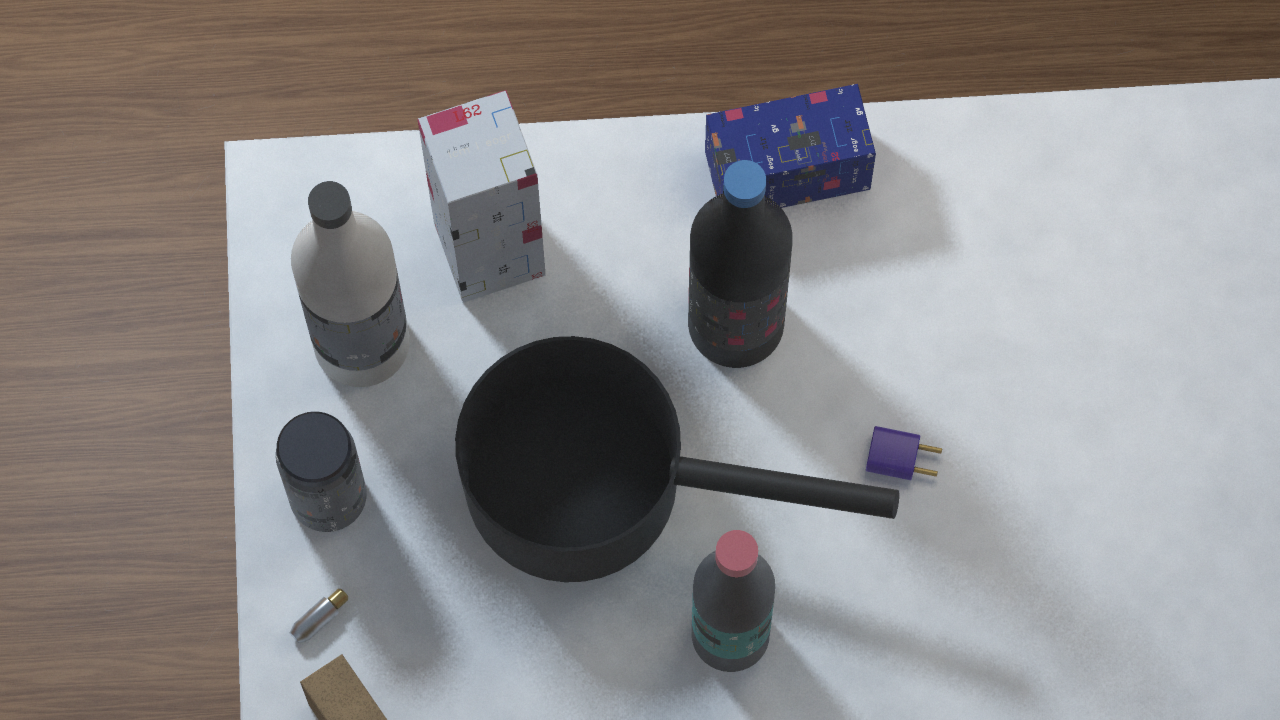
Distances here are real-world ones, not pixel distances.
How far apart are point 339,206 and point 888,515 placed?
0.47 m

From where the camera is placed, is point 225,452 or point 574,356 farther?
point 225,452

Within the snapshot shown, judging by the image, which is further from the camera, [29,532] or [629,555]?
[29,532]

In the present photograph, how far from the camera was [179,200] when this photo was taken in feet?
12.76

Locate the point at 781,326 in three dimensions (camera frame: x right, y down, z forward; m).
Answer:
(0.110, -0.026, 2.818)

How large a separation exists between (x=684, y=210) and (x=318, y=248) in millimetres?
376

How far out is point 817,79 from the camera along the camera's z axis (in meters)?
3.93

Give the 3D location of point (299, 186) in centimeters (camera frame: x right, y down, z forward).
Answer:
(-27.2, -13.9, 289.7)

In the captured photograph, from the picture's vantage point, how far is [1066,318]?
285.8cm

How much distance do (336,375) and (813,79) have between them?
1224mm

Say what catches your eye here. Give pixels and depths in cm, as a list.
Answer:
- bottle (732,604): 261.4 cm

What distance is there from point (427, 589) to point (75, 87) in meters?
1.32

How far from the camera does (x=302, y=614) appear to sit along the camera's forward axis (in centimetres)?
278.1

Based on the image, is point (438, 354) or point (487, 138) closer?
point (487, 138)

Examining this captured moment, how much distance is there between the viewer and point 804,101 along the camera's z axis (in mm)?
2835

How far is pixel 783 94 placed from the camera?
3.93 m

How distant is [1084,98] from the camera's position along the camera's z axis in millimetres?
2919

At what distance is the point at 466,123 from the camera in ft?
8.80
